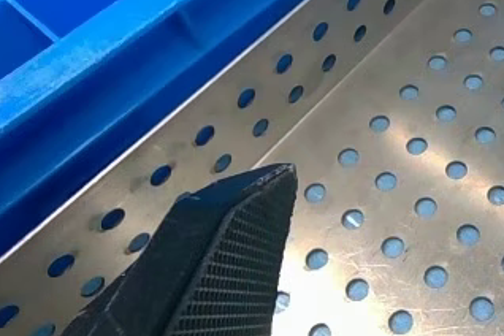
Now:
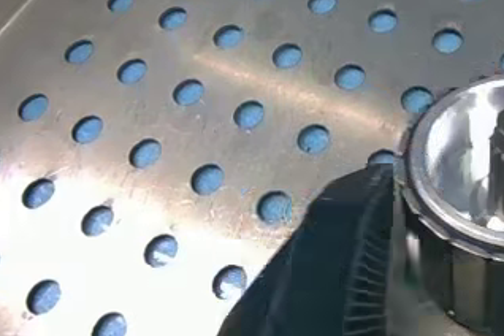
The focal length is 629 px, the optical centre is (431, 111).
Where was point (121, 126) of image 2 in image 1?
[408, 184]
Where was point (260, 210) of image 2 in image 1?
[500, 265]
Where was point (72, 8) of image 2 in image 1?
[374, 91]
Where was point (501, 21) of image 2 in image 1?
out of view
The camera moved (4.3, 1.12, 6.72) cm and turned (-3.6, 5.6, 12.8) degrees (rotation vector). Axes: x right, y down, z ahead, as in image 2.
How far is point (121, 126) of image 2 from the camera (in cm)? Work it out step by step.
Match in image 1: (408, 184)
Lens distortion: small
Corrected for the turn = (408, 184) rotated by (3.6, -5.6, -12.8) degrees = (359, 155)
Shift in x = 359 - 121 = 238 px
Pixels from centre = 359 - 431 = -72 px
Depth = (focal length * move right - pixels from centre * move ahead) / shift = (629 * 4.3 - (-72) * 6.72) / 238 = (2704.7 - (-483.84)) / 238 = 3188.54 / 238 = 13.4 cm
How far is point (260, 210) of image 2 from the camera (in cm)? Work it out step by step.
Match in image 1: (500, 265)
Lens distortion: small
Corrected for the turn = (500, 265) rotated by (3.6, -5.6, -12.8) degrees = (466, 211)
Shift in x = 466 - 260 = 206 px
Pixels from centre = 466 - 431 = 35 px
Depth = (focal length * move right - pixels from centre * move ahead) / shift = (629 * 4.3 - 35 * 6.72) / 206 = (2704.7 - 235.2) / 206 = 2469.5 / 206 = 12.0 cm
